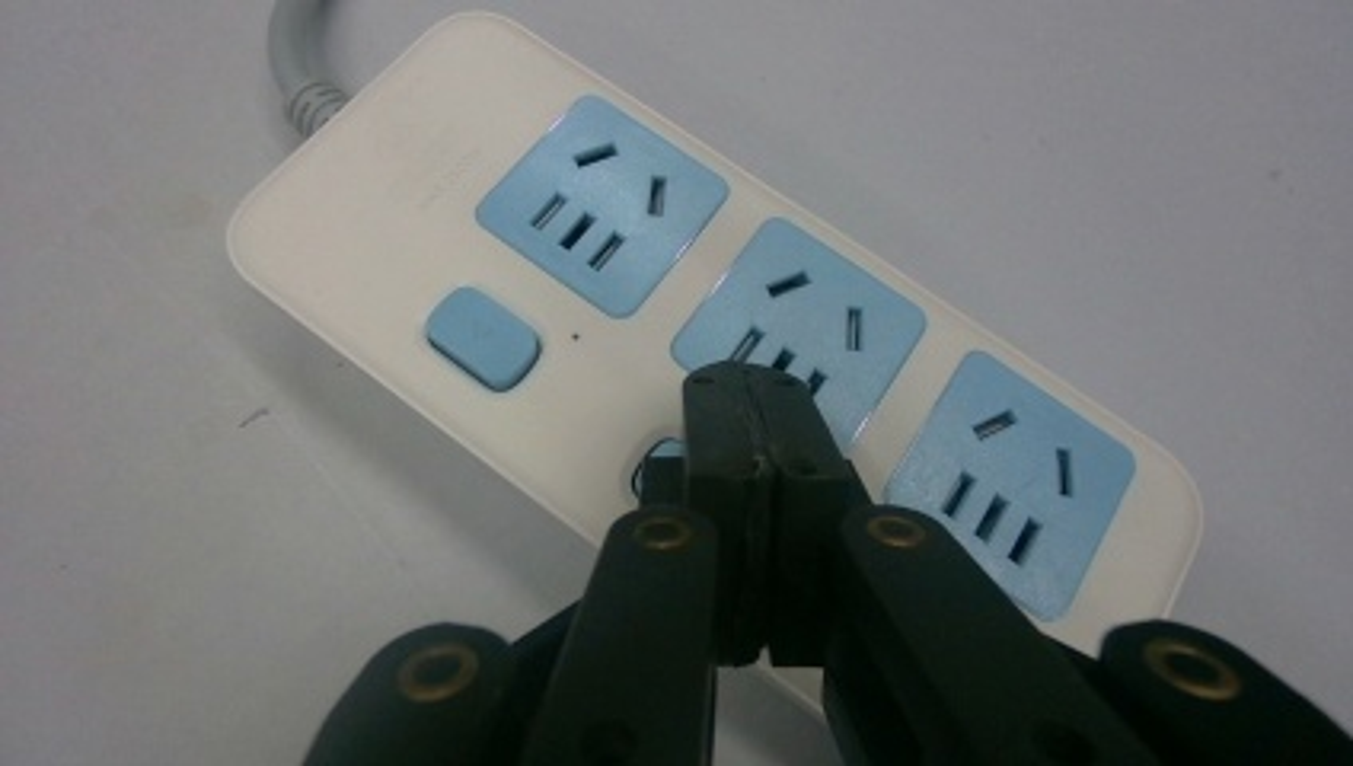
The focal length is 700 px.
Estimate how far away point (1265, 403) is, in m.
0.16
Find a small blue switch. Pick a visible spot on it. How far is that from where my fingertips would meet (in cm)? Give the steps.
Where the fingertips would meet: at (730, 423), depth ≈ 11.2 cm
Small blue switch: at (483, 336), depth ≈ 11.4 cm
Ahead = object depth - fingertip depth = 11.4 - 11.2 = 0.2 cm
Right of the fingertips ≈ -4.0 cm
Down from the fingertips ≈ -1.4 cm
Distance = sqrt(ahead^2 + right^2 + down^2) = sqrt(0.2^2 + (-4.0)^2 + (-1.4)^2) = 4.2 cm
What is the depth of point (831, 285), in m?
0.12
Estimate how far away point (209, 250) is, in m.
0.15
